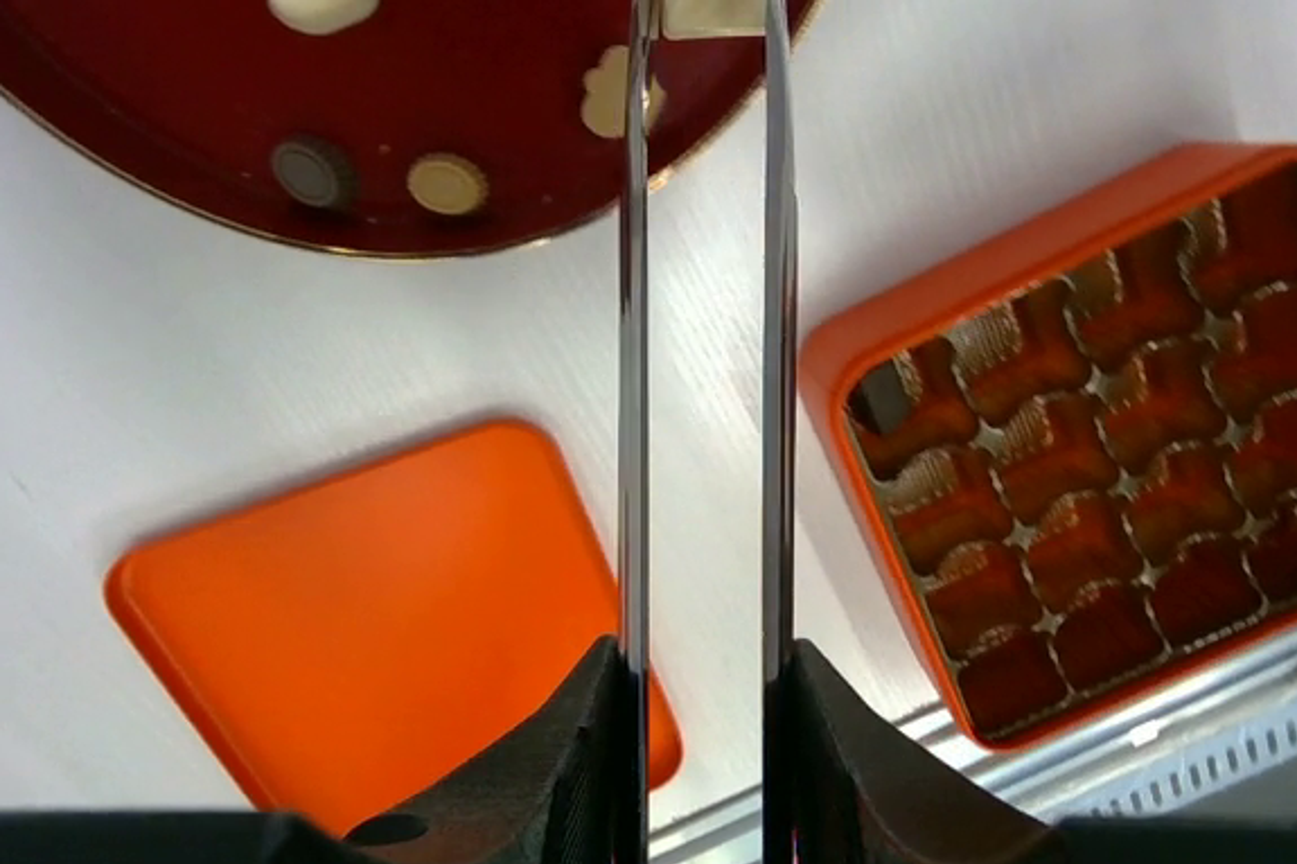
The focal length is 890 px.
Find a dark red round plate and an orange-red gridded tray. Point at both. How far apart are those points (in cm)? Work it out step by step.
Dark red round plate: pixel (183, 91), depth ≈ 27.7 cm
Orange-red gridded tray: pixel (1099, 427), depth ≈ 32.4 cm
Gap in the image plane ≈ 32.5 cm
Depth gap = 32.4 − 27.7 = 4.7 cm
Distance = √(gap in the image plane² + depth gap²) = √(32.5² + 4.7²) = 32.8 cm
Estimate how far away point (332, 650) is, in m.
0.37
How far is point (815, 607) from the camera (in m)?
0.39
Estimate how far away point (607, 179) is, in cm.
29.5
